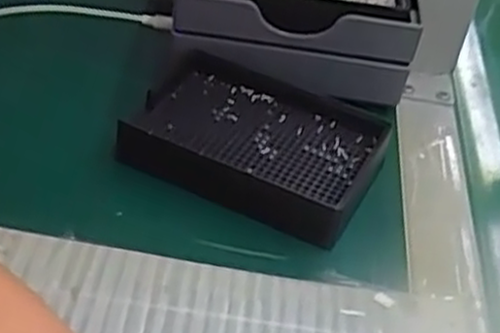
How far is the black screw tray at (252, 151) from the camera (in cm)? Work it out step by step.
Edges: (147, 95), (369, 190)
Real size ~ 14.2 cm
Size in pixels = sqrt((369 - 147)**2 + (190 - 95)**2) = 241 px
Focal length ~ 770 px
Distance = focal length * real size / size in pixels = 770 * 14.2 / 241 = 45.4 cm
